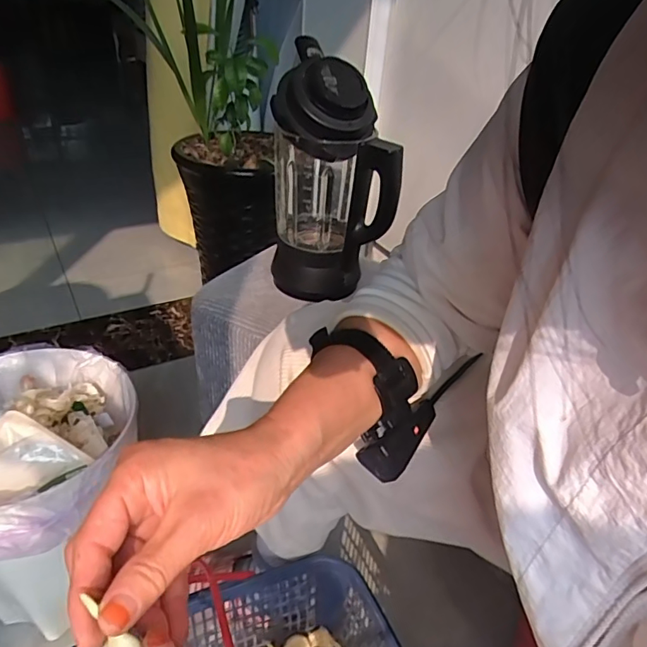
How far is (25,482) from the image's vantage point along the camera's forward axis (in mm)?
507

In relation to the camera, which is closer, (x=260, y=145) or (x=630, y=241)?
(x=630, y=241)

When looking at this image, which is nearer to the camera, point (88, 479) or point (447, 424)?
point (447, 424)

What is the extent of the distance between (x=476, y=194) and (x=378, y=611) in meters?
0.438

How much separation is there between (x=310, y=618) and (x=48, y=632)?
32.1 centimetres

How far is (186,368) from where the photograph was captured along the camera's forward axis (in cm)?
107.1

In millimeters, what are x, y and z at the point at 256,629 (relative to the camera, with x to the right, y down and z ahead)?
(-80, 363, 595)

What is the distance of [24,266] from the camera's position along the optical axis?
1363 millimetres

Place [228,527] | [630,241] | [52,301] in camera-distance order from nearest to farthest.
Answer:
1. [630,241]
2. [228,527]
3. [52,301]

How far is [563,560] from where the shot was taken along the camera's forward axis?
0.234 m

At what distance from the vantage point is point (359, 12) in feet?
3.663

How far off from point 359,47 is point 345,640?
91.4cm

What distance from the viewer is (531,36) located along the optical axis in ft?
2.754

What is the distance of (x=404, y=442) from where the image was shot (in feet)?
1.232

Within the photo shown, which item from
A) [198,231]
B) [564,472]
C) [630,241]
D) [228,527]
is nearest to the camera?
[630,241]

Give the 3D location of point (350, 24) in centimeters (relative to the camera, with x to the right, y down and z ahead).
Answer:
(6.0, -66.5, 111.5)

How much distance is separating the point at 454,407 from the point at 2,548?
0.441 meters

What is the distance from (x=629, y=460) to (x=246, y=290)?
0.652 m

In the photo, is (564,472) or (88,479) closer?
(564,472)

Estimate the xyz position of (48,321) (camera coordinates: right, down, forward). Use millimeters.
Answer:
(-622, -4, 1135)

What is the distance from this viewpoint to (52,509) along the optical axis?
0.476 meters

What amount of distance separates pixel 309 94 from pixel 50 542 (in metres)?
0.582

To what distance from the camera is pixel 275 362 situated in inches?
17.19
